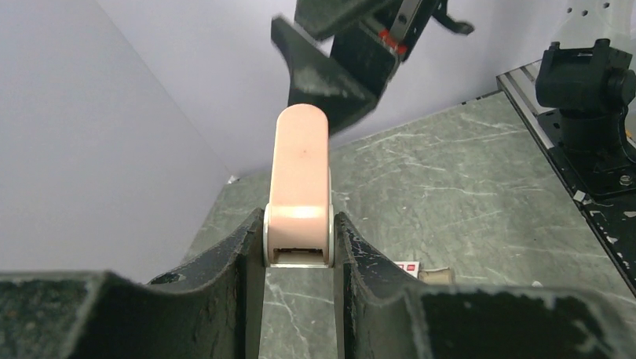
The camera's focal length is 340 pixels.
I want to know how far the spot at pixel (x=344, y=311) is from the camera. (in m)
about 0.084 m
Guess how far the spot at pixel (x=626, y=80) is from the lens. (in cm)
about 36.3 cm
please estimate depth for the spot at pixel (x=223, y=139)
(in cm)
about 90.1 cm
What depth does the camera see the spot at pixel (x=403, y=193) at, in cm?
about 57.1 cm
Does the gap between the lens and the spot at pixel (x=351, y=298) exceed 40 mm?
yes
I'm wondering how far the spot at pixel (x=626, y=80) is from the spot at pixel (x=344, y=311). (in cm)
about 45.2 cm
